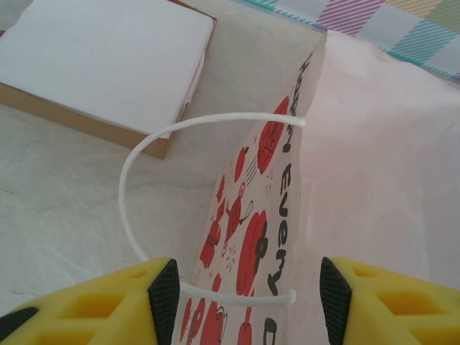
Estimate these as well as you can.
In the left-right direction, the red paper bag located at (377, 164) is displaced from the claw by 112 millimetres right.
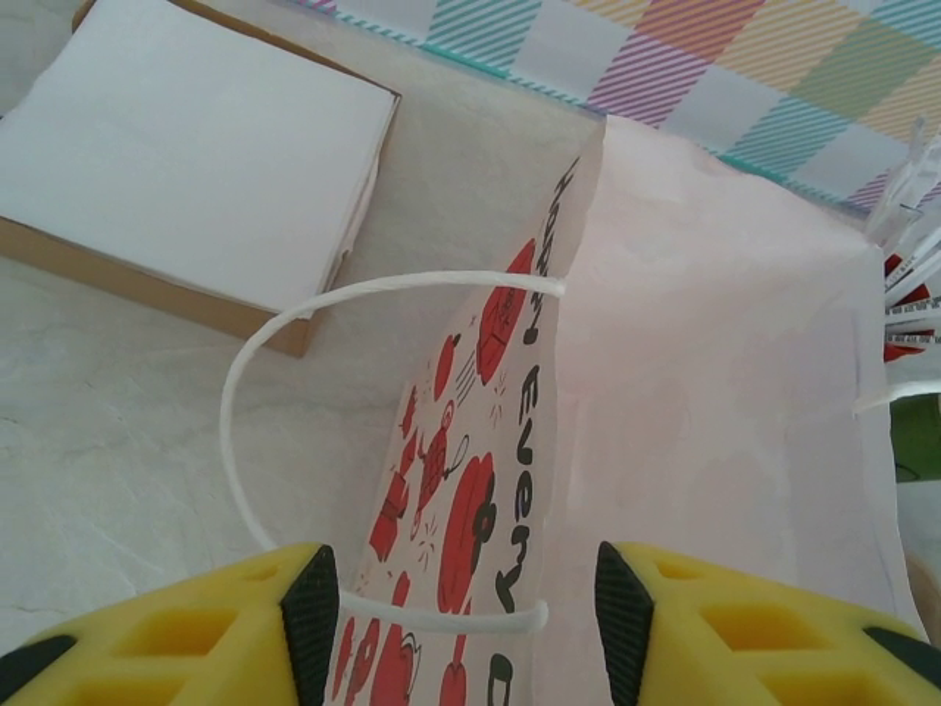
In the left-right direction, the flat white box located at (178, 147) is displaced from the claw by 177 millimetres left.
